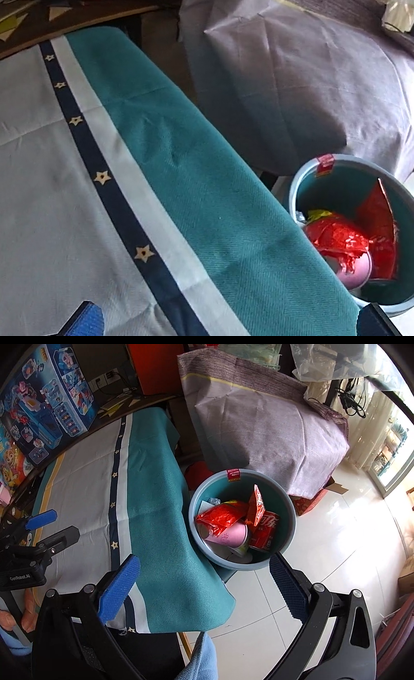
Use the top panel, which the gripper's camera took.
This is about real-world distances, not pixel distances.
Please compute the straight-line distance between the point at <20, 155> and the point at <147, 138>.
5.6 in
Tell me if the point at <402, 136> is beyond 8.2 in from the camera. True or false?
true
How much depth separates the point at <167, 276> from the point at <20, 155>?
2.6 in
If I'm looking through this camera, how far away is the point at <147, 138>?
13.0 in
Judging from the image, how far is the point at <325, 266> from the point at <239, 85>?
13.7 in
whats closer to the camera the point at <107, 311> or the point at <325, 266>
the point at <107, 311>
